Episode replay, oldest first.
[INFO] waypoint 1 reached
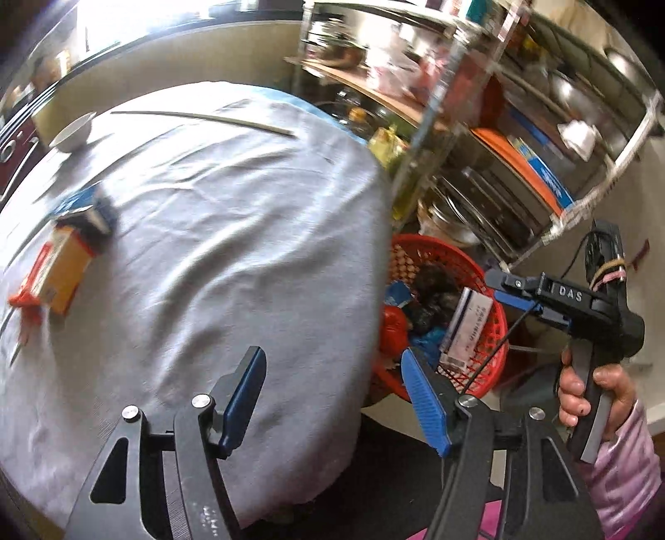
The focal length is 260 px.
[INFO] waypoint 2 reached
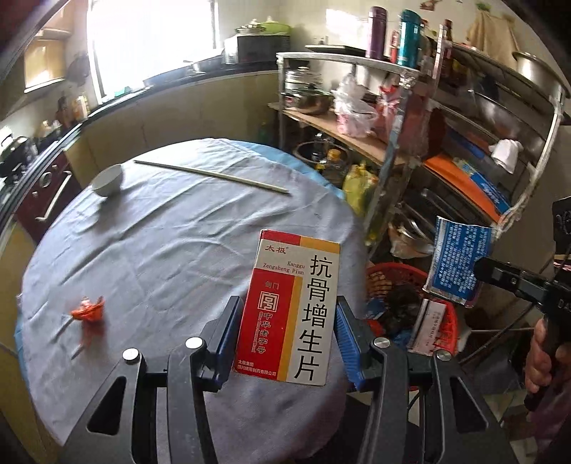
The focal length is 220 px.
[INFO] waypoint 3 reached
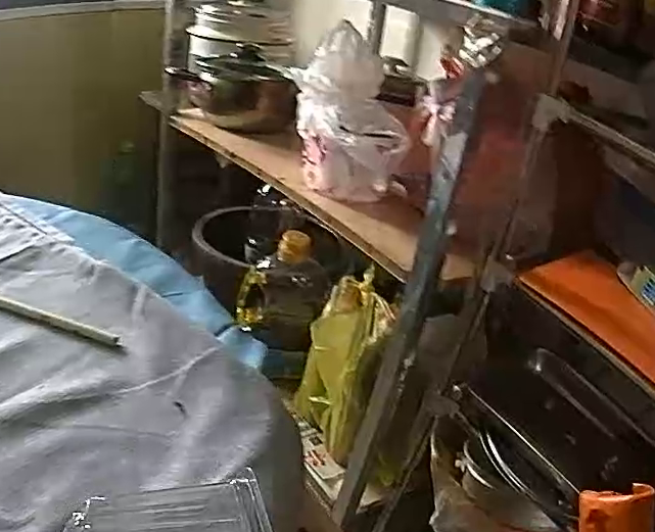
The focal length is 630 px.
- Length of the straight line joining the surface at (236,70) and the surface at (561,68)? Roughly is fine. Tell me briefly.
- Around 24 in, point to point.
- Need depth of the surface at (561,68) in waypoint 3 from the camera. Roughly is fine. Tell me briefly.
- It's about 22 in away.
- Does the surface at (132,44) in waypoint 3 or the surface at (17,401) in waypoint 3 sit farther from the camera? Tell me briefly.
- The surface at (132,44) in waypoint 3, by depth.
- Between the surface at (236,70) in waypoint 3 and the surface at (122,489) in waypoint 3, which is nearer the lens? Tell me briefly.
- That's the surface at (122,489) in waypoint 3.
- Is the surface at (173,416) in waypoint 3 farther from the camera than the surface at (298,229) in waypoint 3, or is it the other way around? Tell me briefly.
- That would be the surface at (298,229) in waypoint 3.
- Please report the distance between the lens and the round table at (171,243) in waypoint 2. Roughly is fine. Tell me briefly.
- It's 14 in away.
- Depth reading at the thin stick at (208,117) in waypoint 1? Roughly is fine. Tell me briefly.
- Close to 13 in.
